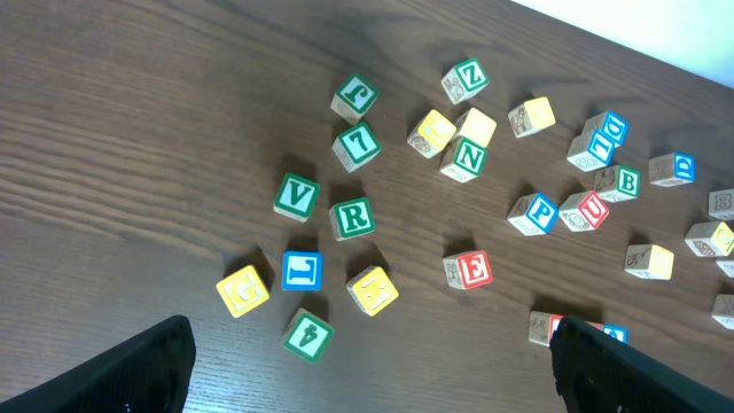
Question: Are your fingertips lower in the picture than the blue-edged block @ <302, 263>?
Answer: Yes

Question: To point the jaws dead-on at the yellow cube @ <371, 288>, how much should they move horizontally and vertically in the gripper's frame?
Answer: Right 1 mm, down 124 mm

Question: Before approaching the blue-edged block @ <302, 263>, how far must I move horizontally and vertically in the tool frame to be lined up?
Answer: Left 53 mm, down 99 mm

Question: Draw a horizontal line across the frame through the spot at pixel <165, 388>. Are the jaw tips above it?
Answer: Yes

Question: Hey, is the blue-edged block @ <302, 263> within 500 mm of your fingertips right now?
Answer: Yes

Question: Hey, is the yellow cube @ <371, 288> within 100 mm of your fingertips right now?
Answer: No

